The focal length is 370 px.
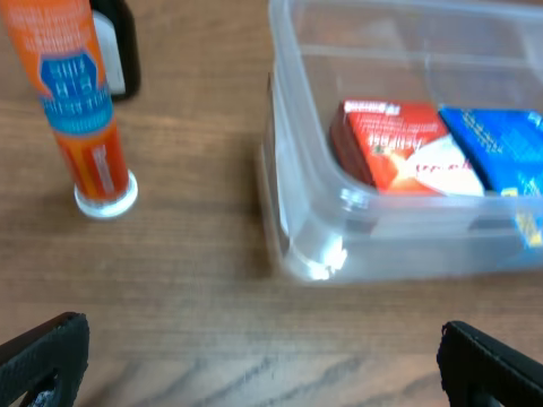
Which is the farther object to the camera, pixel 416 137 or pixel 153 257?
pixel 416 137

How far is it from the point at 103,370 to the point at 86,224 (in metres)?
0.079

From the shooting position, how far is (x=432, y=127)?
24.5 cm

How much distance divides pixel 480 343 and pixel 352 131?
0.553ft

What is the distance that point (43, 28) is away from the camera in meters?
0.114

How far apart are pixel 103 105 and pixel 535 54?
0.878 ft

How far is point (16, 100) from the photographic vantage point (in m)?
0.238

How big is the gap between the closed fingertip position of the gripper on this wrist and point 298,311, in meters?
0.107

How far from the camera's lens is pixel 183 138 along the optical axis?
247 mm

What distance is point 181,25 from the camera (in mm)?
313

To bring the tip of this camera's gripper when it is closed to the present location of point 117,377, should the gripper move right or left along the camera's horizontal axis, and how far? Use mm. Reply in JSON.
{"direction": "left", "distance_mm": 68}

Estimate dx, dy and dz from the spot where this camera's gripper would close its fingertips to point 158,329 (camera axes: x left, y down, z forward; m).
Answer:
(0.053, 0.028, 0.084)

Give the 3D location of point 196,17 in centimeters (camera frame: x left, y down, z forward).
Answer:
(6.7, -16.4, 32.2)

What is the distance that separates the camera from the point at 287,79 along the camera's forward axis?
14.5cm

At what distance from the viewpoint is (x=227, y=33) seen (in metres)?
0.318

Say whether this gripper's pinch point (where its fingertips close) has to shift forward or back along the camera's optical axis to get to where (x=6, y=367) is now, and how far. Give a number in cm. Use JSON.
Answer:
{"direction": "back", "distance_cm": 3.0}

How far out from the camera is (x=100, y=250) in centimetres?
19.5

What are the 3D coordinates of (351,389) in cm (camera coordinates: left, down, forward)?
(-3.9, 9.2, 18.1)

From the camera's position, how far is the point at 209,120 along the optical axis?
260mm

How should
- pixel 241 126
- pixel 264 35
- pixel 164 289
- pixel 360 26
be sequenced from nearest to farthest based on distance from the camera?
pixel 164 289, pixel 360 26, pixel 241 126, pixel 264 35

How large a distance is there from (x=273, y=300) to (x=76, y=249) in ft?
0.357

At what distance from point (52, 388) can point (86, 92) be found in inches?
4.11

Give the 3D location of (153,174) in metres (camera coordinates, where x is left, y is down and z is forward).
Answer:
(0.074, -0.018, 0.227)

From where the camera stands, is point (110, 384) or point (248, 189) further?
point (248, 189)

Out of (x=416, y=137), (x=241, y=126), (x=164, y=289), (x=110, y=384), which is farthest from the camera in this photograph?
(x=241, y=126)

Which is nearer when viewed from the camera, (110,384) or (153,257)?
(110,384)

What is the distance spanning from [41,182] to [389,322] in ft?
0.704
